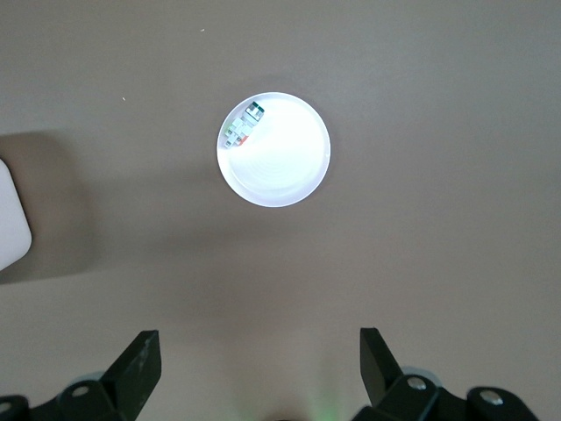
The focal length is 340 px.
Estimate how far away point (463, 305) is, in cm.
64.1
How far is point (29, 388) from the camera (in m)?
0.68
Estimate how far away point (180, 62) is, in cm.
53.1
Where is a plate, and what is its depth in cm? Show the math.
Position in the image: (286, 163)
Edge pixels: (273, 92), (273, 207)
Apparent size = 207 - 92 = 115 px
Actual size: about 18.6 cm
Depth = focal length * actual size / apparent size = 340 * 18.6 / 115 = 55.0 cm
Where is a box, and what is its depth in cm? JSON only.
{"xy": [11, 220], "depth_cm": 54.7}
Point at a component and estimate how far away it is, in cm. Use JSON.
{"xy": [244, 122], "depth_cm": 52.6}
